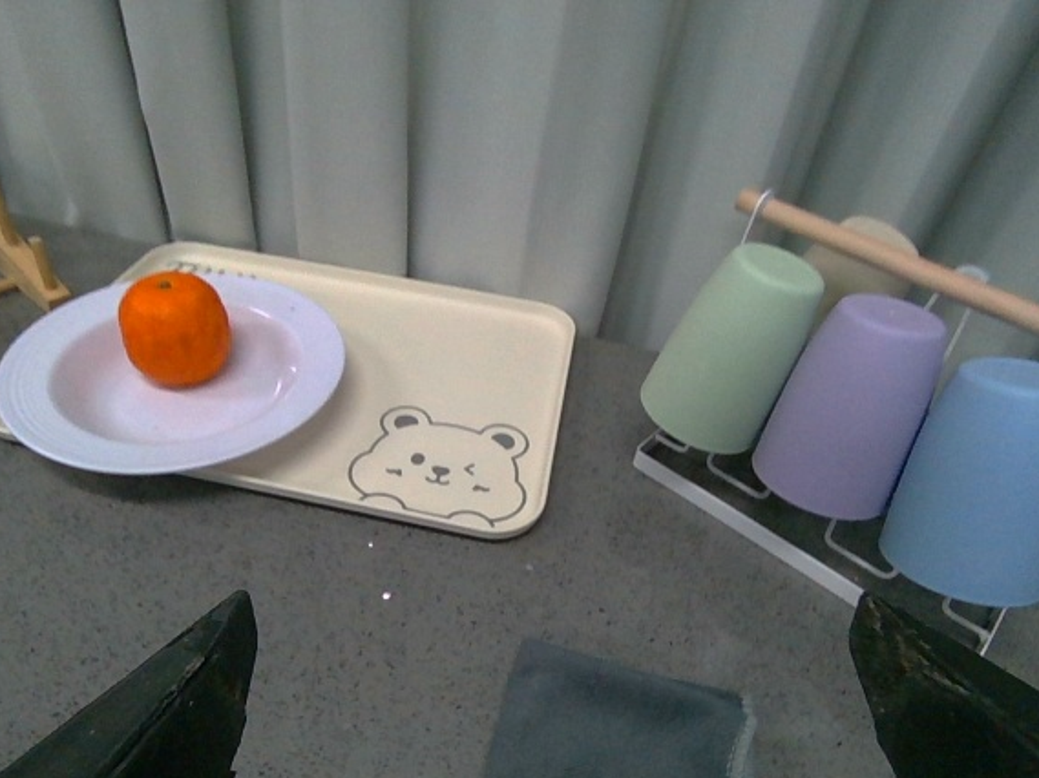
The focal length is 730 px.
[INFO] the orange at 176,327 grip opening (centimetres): 7
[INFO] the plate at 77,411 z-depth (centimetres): 47
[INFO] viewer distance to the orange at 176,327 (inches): 19
